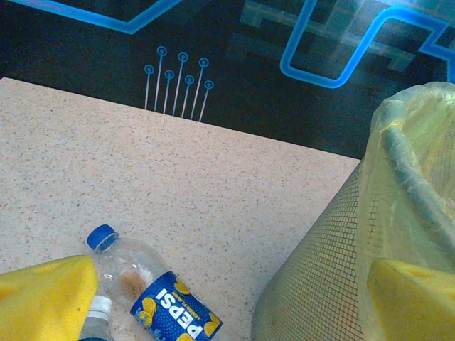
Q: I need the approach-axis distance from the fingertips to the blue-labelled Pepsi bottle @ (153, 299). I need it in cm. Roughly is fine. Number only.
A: 11
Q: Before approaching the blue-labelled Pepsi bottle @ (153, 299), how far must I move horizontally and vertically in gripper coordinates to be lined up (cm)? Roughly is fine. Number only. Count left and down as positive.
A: 8, 16
